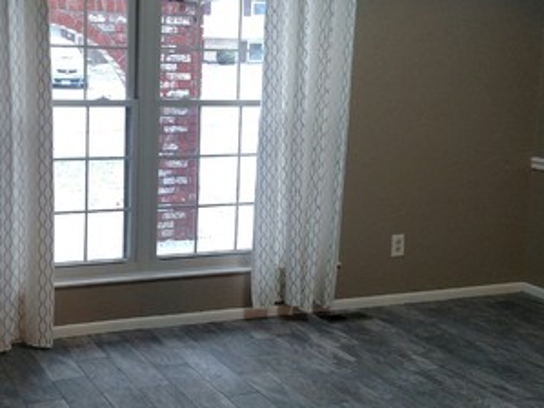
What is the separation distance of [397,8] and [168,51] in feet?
4.06

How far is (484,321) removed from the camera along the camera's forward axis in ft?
15.4

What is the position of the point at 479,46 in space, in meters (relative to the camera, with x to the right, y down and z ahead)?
(1.10, -0.84, 4.85)

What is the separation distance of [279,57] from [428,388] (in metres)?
1.63

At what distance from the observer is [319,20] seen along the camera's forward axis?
4258 millimetres

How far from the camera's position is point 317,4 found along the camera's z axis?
4247 mm

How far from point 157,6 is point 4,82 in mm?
834

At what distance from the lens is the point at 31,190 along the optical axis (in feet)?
12.3

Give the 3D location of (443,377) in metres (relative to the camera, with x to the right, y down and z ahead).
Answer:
(0.72, 0.73, 3.87)

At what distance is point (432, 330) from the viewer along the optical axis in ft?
14.7

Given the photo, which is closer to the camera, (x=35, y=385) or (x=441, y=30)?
(x=35, y=385)

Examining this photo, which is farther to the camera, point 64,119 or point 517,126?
point 517,126

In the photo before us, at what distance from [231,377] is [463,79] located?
2.15 metres

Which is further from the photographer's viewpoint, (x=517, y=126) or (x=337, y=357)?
(x=517, y=126)

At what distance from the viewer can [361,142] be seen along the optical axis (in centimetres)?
462

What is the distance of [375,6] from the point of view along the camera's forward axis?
14.8ft

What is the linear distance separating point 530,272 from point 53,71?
2.95 m

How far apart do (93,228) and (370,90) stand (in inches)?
61.9

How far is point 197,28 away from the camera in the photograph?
4189mm

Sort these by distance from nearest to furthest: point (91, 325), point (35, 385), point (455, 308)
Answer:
point (35, 385) < point (91, 325) < point (455, 308)

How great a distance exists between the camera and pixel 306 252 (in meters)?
4.47

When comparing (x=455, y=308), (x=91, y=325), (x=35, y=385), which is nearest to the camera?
(x=35, y=385)

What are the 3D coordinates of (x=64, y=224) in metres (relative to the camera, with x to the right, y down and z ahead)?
(-0.96, 0.10, 4.08)
